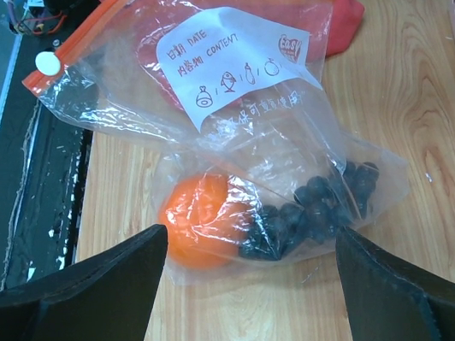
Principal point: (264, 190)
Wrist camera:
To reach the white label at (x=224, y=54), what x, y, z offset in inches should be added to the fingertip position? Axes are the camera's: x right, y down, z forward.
(-0.7, -3.9, 1.7)
